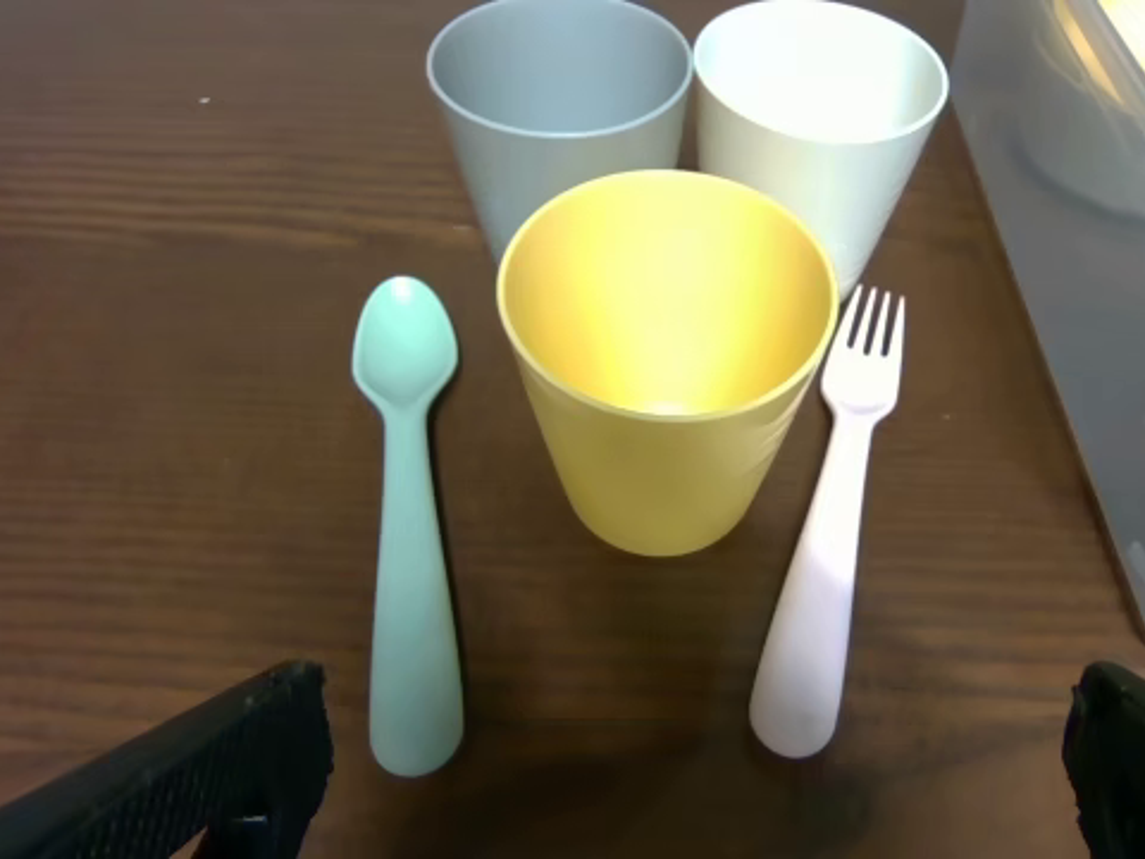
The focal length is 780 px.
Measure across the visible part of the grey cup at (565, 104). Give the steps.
True size ~ 7.3 cm
Edges: (453, 145), (691, 59)
Size in pixels = sqrt((691 - 453)**2 + (145 - 59)**2) = 253 px
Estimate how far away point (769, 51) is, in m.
0.251
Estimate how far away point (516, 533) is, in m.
0.226
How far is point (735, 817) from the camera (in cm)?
18.5
